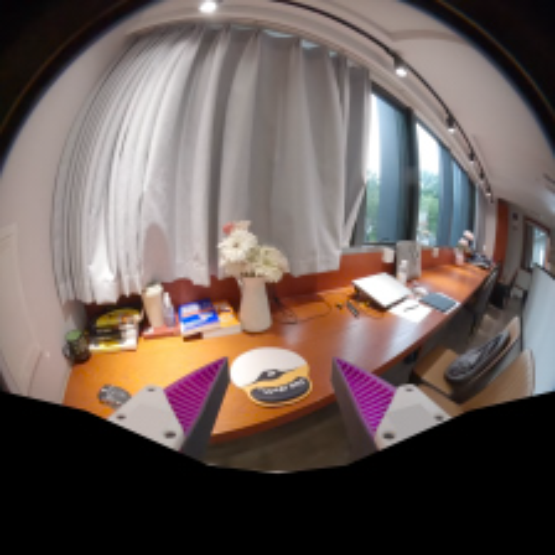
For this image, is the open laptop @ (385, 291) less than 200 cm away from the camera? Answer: Yes.
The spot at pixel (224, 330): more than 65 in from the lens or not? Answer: No.
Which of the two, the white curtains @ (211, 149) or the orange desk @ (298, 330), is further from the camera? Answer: orange desk
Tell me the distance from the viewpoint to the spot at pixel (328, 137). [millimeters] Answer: 832
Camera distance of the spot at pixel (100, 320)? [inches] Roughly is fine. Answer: 23
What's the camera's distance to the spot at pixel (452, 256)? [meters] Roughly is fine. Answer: 2.04
